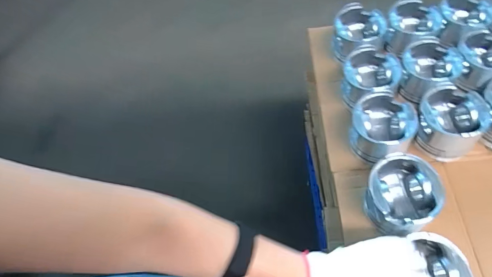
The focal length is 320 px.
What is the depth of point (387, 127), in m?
0.539
